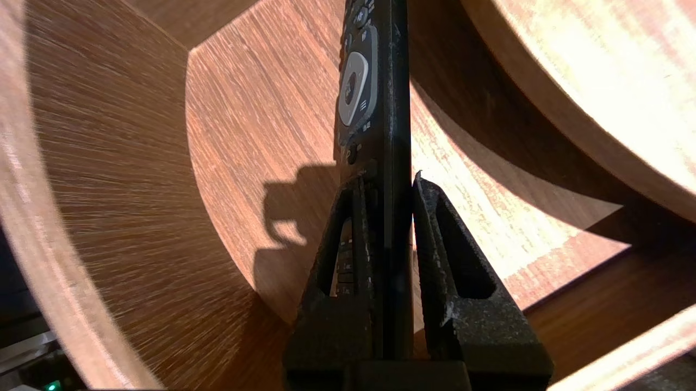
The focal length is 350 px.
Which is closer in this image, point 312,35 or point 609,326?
point 609,326

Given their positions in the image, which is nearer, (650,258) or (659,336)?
(659,336)

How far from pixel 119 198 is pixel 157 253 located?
2.9 cm

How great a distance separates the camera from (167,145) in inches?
7.99

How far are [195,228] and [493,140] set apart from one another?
0.183 metres

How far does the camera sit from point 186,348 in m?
0.142

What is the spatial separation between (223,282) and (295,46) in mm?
151

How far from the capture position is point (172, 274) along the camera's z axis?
0.534ft

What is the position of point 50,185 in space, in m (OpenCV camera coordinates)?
(-0.104, -0.004, 0.121)

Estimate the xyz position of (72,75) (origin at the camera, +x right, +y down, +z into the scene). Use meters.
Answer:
(-0.115, -0.051, 0.144)

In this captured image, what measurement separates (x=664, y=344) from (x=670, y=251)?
77mm

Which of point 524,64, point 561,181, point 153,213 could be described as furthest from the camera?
point 561,181

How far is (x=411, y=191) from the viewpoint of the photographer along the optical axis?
125 millimetres

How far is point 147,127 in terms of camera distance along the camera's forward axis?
0.621 ft

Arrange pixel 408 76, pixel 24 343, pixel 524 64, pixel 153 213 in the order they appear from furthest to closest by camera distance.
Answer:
1. pixel 24 343
2. pixel 153 213
3. pixel 408 76
4. pixel 524 64

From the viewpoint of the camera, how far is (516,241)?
0.681ft

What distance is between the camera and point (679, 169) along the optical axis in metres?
0.101

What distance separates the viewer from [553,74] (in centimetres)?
10.5

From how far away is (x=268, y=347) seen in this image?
18.7cm

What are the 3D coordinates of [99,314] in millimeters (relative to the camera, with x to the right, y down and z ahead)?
(-85, 40, 118)

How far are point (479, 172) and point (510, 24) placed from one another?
0.114 m

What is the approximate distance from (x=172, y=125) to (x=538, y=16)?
19.7 centimetres

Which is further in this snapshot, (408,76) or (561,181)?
(561,181)
